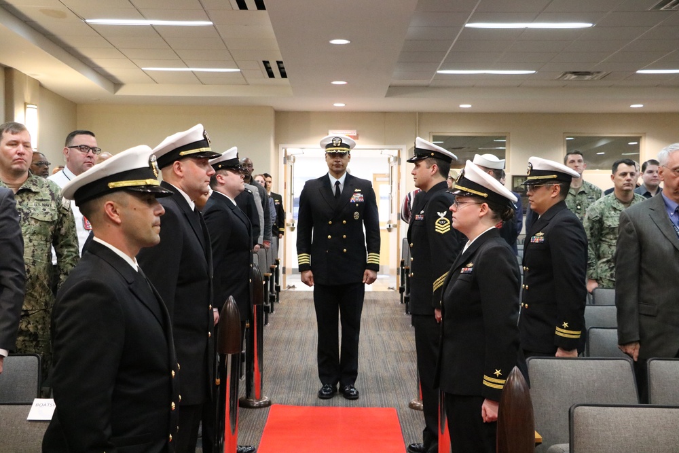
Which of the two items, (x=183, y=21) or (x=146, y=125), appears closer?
(x=183, y=21)

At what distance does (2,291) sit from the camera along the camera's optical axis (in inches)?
106

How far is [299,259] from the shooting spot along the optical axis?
15.8 feet

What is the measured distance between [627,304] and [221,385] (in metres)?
2.05

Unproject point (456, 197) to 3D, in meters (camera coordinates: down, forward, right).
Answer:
(-0.12, 2.57, 0.47)

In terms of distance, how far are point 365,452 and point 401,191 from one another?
8.96 meters

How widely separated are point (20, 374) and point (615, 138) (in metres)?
12.3

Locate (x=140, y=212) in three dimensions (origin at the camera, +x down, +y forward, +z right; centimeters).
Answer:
(-4, 169, -52)

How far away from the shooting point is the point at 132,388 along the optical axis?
161 centimetres

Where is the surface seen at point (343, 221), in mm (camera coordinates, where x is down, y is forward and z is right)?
(-40, 4727, 27)

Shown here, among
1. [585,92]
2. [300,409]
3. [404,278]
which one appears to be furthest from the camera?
[585,92]

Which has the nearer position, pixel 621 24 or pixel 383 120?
pixel 621 24

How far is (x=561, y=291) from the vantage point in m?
2.97

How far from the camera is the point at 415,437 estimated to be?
3951 millimetres

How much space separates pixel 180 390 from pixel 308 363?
11.1 ft

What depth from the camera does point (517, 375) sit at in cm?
158

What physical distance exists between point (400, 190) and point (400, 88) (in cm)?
227

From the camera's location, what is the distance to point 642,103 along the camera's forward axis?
11.5 m

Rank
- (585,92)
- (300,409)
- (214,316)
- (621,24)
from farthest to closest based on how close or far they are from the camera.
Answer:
1. (585,92)
2. (621,24)
3. (300,409)
4. (214,316)

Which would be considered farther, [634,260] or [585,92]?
[585,92]

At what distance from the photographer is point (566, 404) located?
2.88 meters

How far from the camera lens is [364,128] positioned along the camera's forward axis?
492 inches

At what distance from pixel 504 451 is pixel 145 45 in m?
7.84
